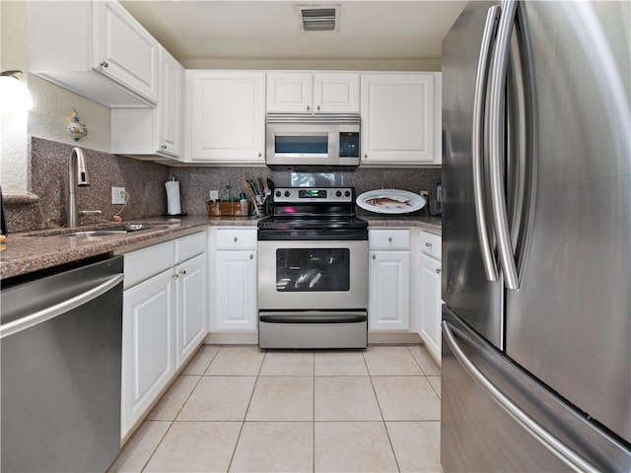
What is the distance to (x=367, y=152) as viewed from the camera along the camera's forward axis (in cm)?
269

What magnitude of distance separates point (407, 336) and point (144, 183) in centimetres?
227

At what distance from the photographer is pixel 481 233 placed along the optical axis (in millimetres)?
780

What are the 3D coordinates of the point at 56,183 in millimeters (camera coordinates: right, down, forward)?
(-1295, -264, 1728)

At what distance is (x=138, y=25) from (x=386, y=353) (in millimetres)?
2523

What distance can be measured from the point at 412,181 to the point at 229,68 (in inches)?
73.8

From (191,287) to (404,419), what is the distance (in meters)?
1.36

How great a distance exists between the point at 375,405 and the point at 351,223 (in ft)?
3.90

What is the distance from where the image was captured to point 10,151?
1.54 meters

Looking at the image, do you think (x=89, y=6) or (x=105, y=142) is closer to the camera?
(x=89, y=6)

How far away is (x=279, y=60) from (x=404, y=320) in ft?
7.75

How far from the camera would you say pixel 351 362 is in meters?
2.23

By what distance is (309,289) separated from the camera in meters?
2.37

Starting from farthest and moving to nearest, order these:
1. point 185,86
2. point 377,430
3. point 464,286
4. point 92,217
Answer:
point 185,86 > point 92,217 > point 377,430 > point 464,286

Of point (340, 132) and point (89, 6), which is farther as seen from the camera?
point (340, 132)

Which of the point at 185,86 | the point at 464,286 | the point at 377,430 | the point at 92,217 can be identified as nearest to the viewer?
the point at 464,286

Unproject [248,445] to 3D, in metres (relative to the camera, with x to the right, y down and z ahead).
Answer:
(-0.28, 0.87, 1.43)

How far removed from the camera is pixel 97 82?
1760 mm

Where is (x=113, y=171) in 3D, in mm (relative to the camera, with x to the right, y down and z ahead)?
(-1308, -419, 2240)

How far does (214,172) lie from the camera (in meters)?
3.02

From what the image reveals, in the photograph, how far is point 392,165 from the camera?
2797 millimetres

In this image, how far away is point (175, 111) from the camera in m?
2.47

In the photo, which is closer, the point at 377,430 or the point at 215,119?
the point at 377,430
